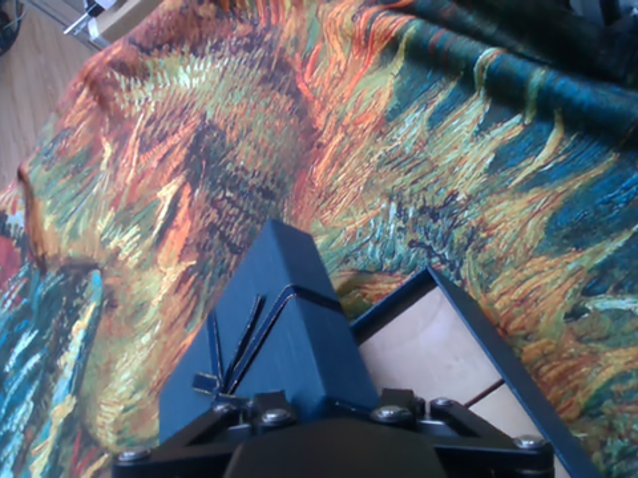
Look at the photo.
Which is nearer to us in this shot, the spot at pixel (51, 29) or the spot at pixel (152, 40)?
(A) the spot at pixel (152, 40)
(B) the spot at pixel (51, 29)
-> A
